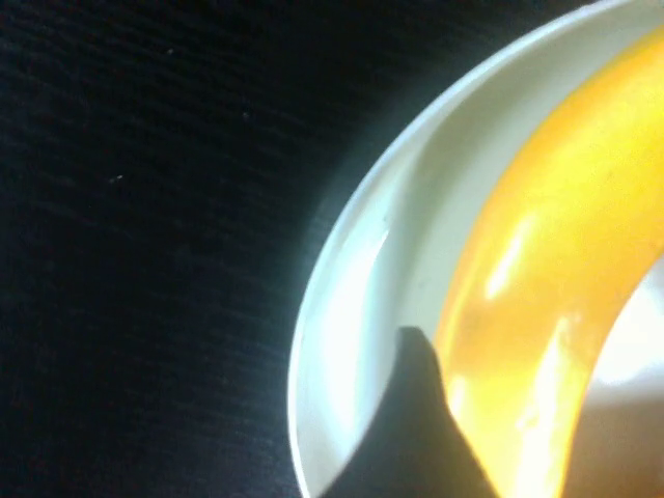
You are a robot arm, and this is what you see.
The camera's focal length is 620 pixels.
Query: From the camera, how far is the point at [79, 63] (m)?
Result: The point at [79, 63] has a depth from the camera of 0.125 m.
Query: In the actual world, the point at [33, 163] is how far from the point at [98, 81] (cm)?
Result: The distance of the point at [33, 163] from the point at [98, 81] is about 2.2 cm.
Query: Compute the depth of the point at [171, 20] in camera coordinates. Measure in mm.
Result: Seen from the camera, the point at [171, 20] lies at a depth of 123 mm.
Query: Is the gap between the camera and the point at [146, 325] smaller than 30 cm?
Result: yes
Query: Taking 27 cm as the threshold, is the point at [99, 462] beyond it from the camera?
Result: no
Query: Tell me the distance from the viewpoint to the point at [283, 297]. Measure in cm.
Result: The point at [283, 297] sits 14.5 cm from the camera.
